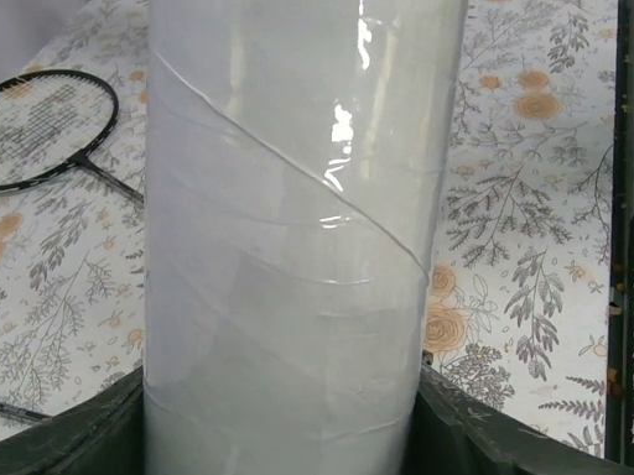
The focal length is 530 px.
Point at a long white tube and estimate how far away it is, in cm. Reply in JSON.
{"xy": [302, 85], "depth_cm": 7.9}
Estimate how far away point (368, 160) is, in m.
0.083
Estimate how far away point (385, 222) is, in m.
0.087
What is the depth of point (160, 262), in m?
0.094
